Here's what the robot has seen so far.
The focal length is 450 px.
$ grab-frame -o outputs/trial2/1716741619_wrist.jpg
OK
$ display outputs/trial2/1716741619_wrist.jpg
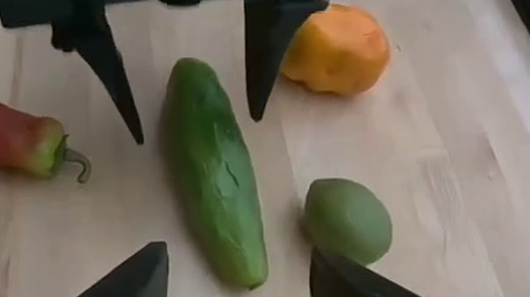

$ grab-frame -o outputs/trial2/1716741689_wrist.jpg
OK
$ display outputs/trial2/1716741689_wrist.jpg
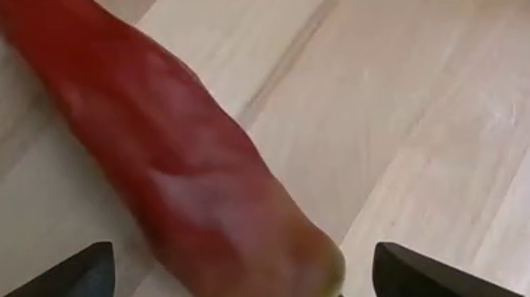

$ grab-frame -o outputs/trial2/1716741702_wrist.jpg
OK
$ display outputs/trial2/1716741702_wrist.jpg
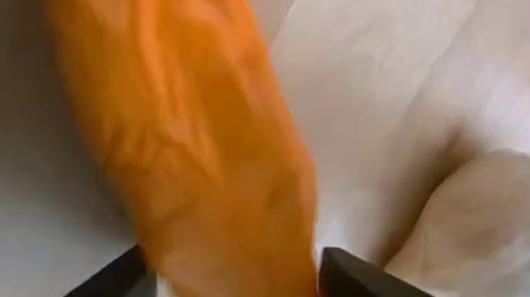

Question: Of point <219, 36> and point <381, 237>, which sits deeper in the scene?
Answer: point <381, 237>

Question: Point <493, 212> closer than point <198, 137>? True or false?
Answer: false

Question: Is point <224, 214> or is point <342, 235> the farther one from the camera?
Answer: point <342, 235>

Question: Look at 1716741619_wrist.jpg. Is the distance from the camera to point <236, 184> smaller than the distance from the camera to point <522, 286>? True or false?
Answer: true

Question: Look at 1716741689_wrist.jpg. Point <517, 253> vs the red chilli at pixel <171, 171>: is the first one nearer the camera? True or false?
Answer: false

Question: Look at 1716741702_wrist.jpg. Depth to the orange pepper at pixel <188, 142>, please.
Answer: 6.9 cm

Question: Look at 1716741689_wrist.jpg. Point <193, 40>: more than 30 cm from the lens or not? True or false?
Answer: false

